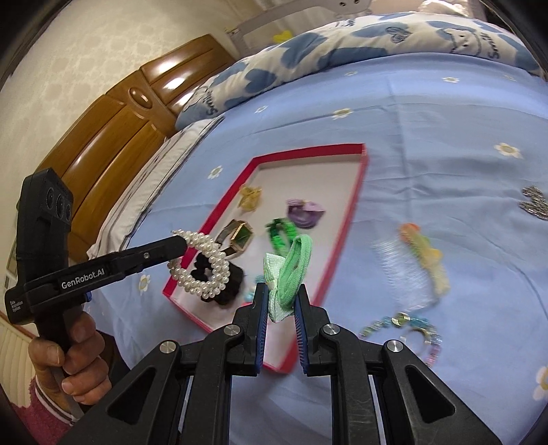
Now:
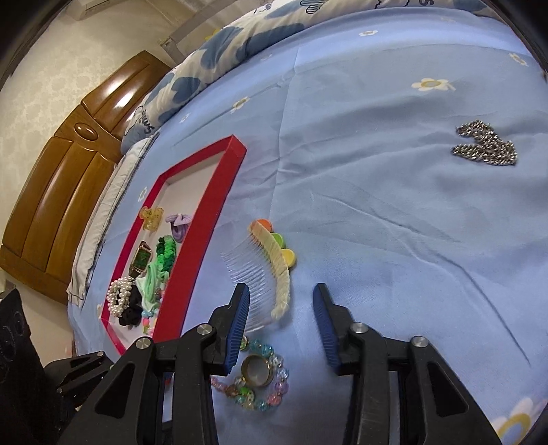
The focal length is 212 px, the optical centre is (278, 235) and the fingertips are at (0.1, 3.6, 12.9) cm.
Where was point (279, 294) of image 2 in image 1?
[438, 279]
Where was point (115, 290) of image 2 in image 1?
[198, 265]
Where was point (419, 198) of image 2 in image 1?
[504, 231]
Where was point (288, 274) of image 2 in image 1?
[440, 266]
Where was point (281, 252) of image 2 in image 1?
[431, 250]
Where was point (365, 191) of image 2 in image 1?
[477, 220]
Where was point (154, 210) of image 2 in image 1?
[256, 190]
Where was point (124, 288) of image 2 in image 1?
[219, 264]
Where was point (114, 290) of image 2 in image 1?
[197, 265]
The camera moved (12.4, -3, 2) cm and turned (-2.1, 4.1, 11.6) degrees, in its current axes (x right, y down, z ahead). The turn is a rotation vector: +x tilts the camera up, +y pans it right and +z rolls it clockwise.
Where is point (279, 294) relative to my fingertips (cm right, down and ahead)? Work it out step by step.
Same point in image 1: (438, 279)
Lens distortion: too large to triangulate
Depth ≈ 12.9 cm
Right of the camera = (x - centre x) × depth / focal length = (279 - 278) × 12.9 / 212 = 0.1 cm
Down from the camera = (y - centre y) × depth / focal length = (294 - 235) × 12.9 / 212 = 3.6 cm
From the fingertips = (right, down, depth) - fingertips = (0.1, 3.6, 12.9) - (0.1, 3.6, 12.9) = (0.0, 0.0, 0.0) cm
Is that point where the fingertips would close? yes
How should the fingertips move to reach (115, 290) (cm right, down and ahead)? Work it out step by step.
Same point in image 1: (198, 265)
Lens distortion: too large to triangulate
Depth ≈ 22.9 cm
Right of the camera ≈ -23.6 cm
Down from the camera ≈ 8.0 cm
From the fingertips = (right, down, depth) - fingertips = (-23.6, 8.0, 22.9) - (0.1, 3.6, 12.9) = (-23.7, 4.4, 10.0) cm
Is that point where the fingertips would close? no
